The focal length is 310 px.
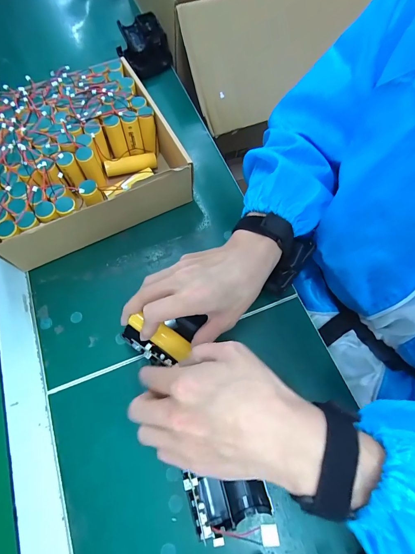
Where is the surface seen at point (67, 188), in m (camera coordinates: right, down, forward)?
(-0.158, -0.099, 0.328)

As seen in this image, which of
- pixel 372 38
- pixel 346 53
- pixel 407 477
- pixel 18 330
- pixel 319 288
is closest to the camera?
pixel 407 477

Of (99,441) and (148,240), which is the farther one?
(148,240)

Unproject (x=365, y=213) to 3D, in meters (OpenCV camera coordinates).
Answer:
(0.144, -0.059, 0.282)

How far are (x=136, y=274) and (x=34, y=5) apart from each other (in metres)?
0.928

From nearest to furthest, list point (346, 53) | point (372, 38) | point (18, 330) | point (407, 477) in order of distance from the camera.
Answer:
1. point (407, 477)
2. point (372, 38)
3. point (346, 53)
4. point (18, 330)

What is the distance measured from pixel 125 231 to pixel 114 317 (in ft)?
0.374

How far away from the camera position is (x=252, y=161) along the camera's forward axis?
34.4 cm

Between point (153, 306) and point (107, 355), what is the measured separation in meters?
0.110

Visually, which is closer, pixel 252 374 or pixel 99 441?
pixel 252 374

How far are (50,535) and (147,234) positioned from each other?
1.028 ft

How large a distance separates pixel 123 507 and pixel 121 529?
16 millimetres

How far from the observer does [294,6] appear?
0.476 metres

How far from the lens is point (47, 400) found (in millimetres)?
323

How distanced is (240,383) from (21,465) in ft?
0.796

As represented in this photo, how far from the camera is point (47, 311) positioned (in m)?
0.356

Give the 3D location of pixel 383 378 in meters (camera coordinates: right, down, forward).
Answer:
(0.222, 0.126, 0.408)

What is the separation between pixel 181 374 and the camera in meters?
0.229

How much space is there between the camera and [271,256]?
0.982 feet

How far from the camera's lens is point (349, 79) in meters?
0.274

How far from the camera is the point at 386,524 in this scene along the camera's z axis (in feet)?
0.609

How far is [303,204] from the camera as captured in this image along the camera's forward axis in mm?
305

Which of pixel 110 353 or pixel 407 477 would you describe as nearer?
pixel 407 477
